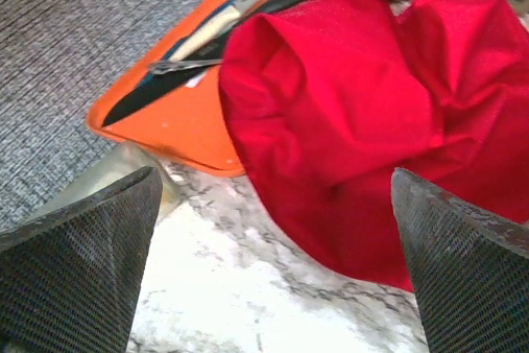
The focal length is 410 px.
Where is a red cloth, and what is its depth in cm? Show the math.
Pixel: (342, 91)
Edge pixels: (260, 196), (528, 34)
Size in pixels = sqrt((528 - 260)^2 + (196 - 34)^2) = 313 px
Actual size: about 23.7 cm
Distance from the camera = focal length * actual size / size in pixels = 410 * 23.7 / 313 = 31.0 cm
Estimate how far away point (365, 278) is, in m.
0.25
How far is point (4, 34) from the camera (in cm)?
34.9
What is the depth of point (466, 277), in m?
0.09
